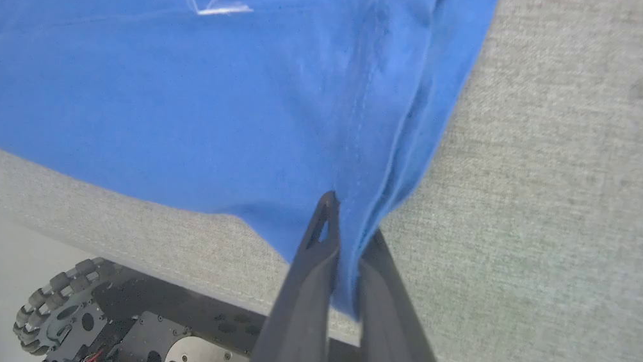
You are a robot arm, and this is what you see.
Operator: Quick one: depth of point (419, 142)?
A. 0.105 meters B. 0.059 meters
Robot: A
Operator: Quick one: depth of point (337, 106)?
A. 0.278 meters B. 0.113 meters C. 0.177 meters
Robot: B
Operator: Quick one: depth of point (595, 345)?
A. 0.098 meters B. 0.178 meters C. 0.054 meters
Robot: A
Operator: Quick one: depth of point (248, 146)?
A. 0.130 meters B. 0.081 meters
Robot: A
